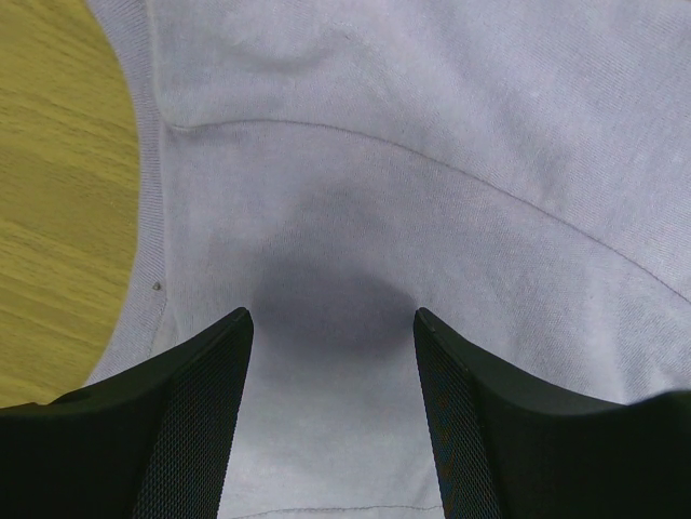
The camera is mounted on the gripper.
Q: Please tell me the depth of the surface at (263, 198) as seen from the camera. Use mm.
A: 154
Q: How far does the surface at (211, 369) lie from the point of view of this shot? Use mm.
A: 104
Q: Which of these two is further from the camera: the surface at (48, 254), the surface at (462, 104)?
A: surface at (48, 254)
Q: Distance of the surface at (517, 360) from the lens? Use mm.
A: 159
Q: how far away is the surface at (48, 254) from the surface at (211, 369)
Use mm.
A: 110
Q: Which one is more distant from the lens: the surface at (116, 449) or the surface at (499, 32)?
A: surface at (499, 32)
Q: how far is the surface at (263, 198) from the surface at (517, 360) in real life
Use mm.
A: 113
